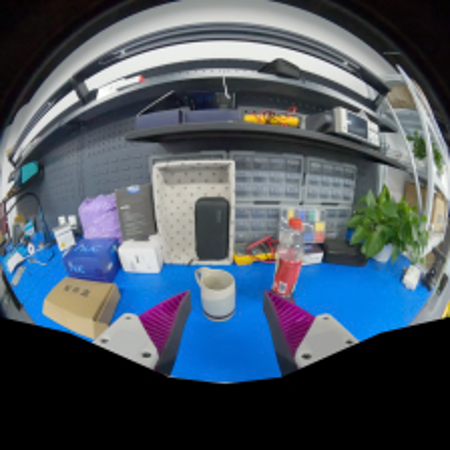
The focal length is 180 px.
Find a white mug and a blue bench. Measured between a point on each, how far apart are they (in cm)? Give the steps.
White mug: at (215, 294), depth ≈ 34.1 cm
Blue bench: at (232, 332), depth ≈ 34.2 cm
Gap across the image ≈ 10.6 cm
Depth gap = 34.2 − 34.1 = 0.1 cm
Straight-line distance = √(gap across the image² + depth gap²) = √(10.6² + 0.1²) = 10.6 cm
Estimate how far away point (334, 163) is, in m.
0.570
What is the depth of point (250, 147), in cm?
70.7
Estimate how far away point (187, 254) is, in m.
0.651
